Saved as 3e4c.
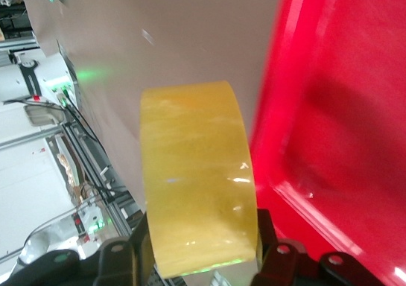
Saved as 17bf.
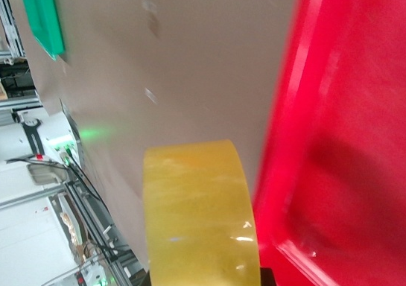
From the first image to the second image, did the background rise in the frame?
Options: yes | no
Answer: no
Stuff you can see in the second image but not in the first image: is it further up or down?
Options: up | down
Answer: up
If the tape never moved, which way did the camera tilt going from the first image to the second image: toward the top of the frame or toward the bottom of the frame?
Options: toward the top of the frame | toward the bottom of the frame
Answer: toward the top of the frame
